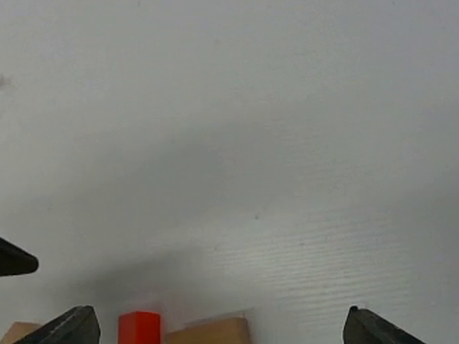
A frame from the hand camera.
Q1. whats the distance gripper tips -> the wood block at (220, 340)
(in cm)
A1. About 18.1 cm.

